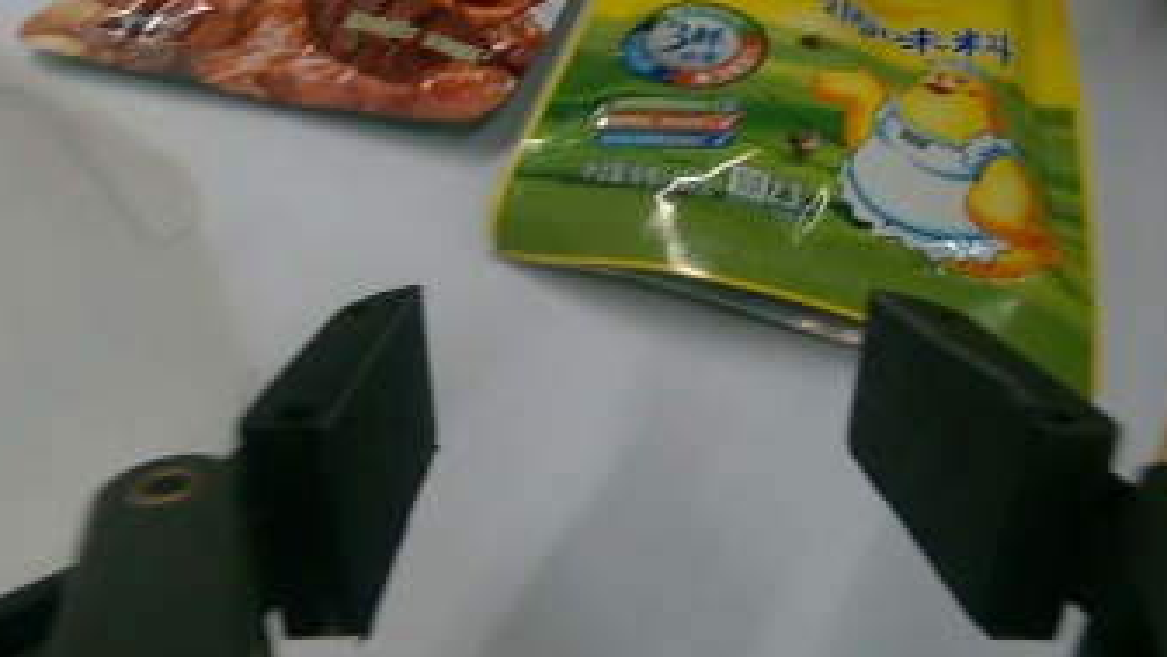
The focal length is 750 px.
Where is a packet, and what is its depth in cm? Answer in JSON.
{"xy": [807, 140], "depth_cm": 18.8}
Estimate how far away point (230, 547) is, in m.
0.064
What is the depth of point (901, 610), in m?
0.146
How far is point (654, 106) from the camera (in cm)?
19.6
